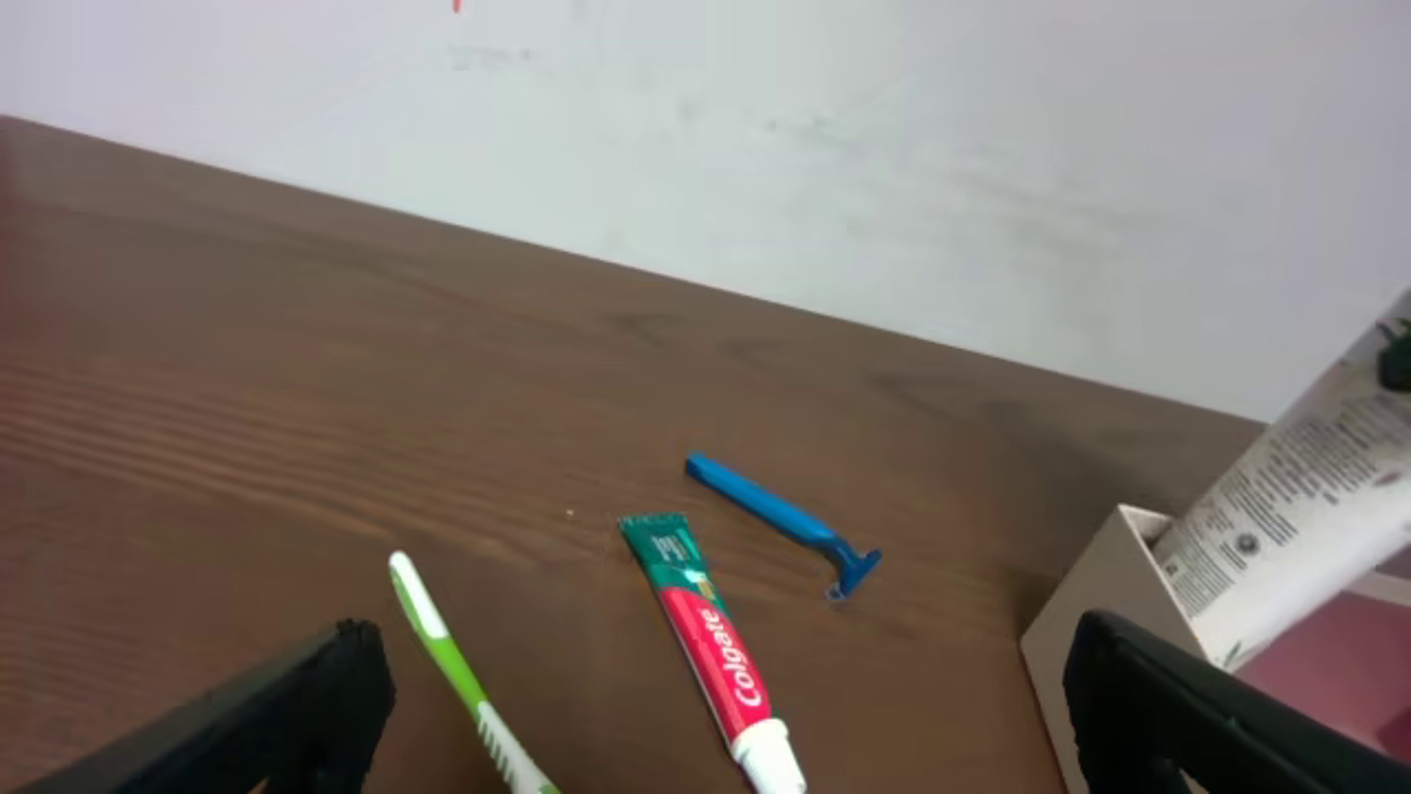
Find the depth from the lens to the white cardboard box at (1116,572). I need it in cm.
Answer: 28.4 cm
